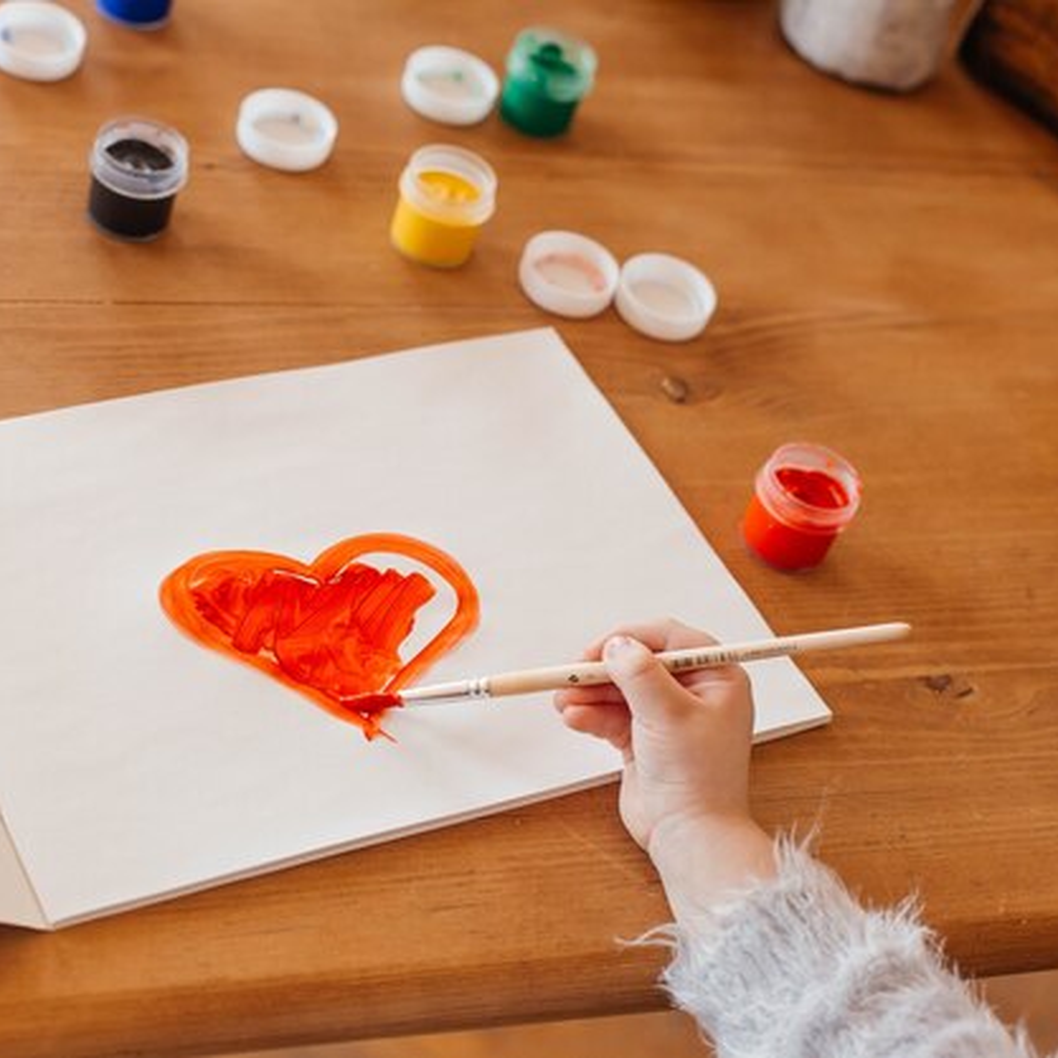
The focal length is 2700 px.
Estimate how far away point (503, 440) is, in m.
0.981
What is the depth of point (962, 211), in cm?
115.8
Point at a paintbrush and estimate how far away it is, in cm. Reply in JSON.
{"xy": [602, 673], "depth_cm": 87.7}
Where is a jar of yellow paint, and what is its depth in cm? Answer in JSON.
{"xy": [442, 206], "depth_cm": 103.3}
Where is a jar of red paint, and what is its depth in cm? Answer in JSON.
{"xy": [800, 506], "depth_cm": 95.1}
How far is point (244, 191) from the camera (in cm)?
105.2
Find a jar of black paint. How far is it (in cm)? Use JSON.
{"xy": [135, 176], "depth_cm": 100.0}
